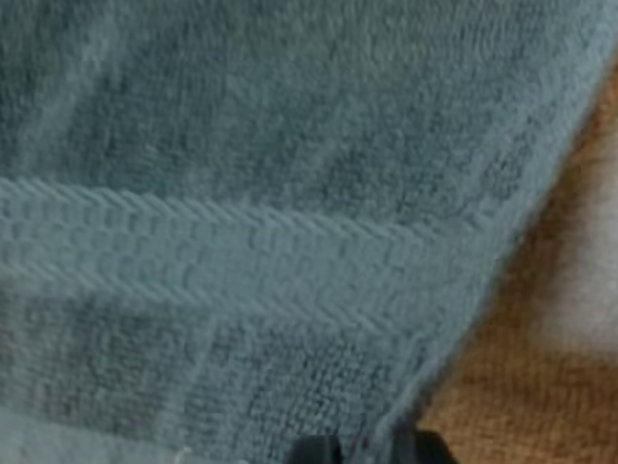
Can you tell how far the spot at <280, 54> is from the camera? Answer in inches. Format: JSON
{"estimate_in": 6.2}

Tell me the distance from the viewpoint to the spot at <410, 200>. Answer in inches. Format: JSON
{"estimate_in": 5.8}

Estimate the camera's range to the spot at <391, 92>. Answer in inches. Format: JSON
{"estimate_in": 5.8}

